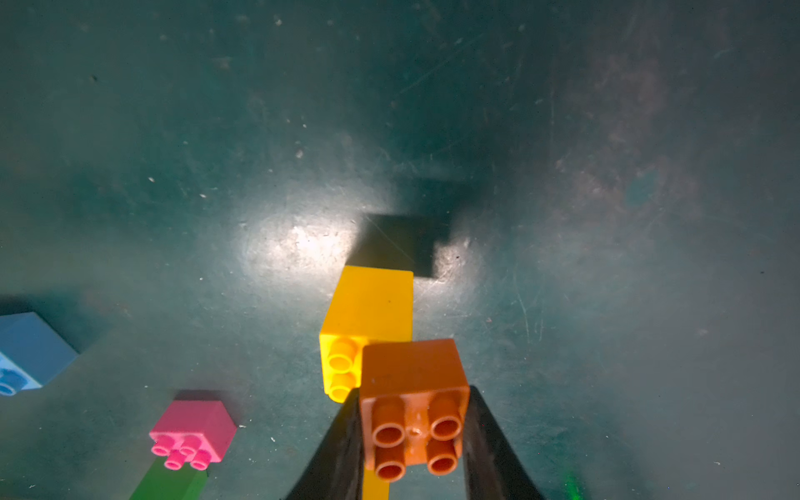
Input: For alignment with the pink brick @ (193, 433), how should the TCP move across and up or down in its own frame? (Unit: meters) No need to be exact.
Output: Go 0.13m to the left and 0.08m down.
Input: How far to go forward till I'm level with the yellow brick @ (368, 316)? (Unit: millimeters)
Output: It's 19mm.
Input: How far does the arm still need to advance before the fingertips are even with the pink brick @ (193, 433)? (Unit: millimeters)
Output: 38mm along the approach axis.
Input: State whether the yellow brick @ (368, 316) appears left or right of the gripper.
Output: The yellow brick @ (368, 316)? left.
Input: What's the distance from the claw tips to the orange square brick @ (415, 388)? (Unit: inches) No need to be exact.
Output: 1in in a straight line.
